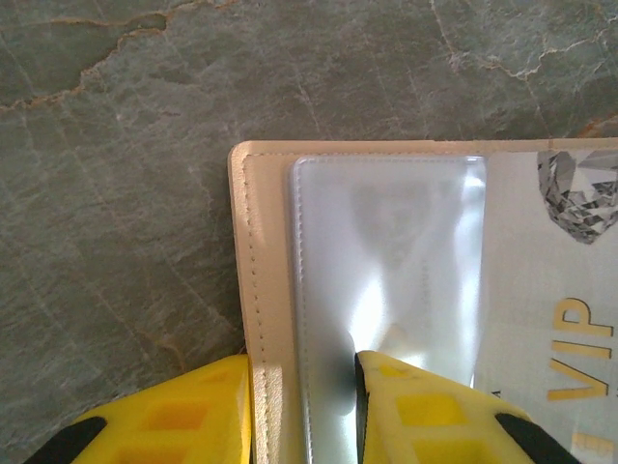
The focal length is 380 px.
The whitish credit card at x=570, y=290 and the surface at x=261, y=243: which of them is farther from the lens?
That would be the whitish credit card at x=570, y=290.
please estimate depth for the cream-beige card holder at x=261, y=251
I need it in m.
0.090 meters.
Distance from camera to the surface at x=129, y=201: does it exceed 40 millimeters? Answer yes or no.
Yes.
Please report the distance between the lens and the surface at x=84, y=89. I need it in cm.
Somewhere near 8.9 centimeters.
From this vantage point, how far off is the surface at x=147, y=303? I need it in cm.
Its depth is about 9.1 centimeters.
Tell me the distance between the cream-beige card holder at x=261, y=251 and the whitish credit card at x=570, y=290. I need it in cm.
Around 9.9 centimeters.
